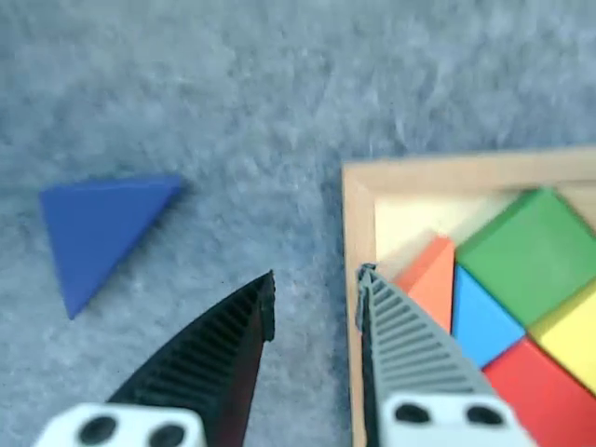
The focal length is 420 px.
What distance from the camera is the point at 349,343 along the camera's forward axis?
148 millimetres

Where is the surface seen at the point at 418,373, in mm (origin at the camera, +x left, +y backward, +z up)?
(-24, -85, -30)

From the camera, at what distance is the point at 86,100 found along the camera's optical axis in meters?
0.134

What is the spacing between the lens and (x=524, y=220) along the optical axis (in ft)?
0.420

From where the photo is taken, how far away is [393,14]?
0.407ft

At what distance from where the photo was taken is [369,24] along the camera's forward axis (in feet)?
0.410

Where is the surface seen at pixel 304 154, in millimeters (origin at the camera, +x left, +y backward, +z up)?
(-2, -136, 23)

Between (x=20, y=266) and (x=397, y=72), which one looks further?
(x=20, y=266)

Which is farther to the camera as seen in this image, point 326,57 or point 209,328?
point 326,57

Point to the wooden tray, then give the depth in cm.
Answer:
(446, 175), 12.8 cm

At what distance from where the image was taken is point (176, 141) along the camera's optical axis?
13.6cm

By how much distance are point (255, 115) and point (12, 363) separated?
0.134m

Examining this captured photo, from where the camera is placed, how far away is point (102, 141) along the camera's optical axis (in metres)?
0.137

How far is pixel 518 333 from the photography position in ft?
0.454

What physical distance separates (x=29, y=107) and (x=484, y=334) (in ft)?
0.542

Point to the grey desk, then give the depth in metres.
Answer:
(278,94), 0.131 metres

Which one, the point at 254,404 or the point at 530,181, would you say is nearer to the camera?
the point at 530,181

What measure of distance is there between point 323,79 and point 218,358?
86 mm
